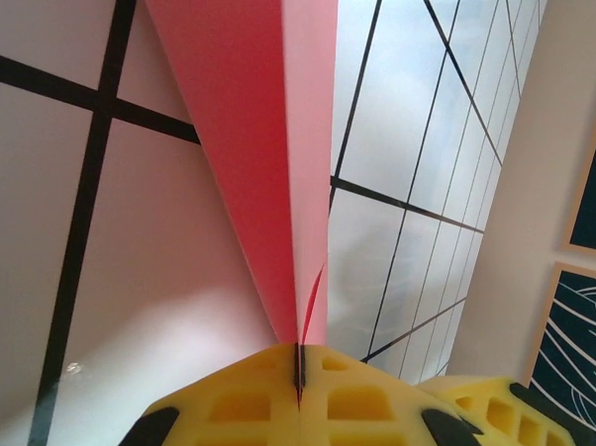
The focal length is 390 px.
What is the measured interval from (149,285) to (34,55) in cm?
5.3

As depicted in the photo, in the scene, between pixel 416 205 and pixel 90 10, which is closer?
pixel 90 10

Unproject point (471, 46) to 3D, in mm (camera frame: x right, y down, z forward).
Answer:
(126, -128, 282)

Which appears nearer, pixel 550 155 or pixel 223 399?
pixel 223 399

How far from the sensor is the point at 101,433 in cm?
9.3

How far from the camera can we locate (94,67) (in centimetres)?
7.2

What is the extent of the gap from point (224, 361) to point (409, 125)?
0.16 m

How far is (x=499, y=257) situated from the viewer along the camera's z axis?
2.077 ft

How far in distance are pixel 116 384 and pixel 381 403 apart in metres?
0.06

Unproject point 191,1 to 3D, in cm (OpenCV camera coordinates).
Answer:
(-2.2, -4.7, 8.1)

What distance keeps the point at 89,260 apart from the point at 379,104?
0.14 meters

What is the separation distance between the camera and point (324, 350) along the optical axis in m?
0.09

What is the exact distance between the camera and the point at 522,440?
142mm

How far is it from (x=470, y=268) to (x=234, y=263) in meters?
0.51

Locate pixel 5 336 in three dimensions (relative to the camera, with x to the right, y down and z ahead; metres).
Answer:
(-0.053, 0.021, 0.070)

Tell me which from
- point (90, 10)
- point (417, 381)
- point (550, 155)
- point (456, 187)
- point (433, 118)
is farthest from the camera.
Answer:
point (550, 155)

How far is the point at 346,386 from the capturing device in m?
0.07

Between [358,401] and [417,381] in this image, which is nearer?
[358,401]

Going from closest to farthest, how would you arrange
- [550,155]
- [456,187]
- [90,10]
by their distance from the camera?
1. [90,10]
2. [456,187]
3. [550,155]

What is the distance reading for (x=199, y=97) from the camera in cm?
9.1

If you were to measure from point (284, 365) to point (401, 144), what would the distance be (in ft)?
0.53

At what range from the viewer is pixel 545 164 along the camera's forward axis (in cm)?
61.1

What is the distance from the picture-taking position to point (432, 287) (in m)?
0.36
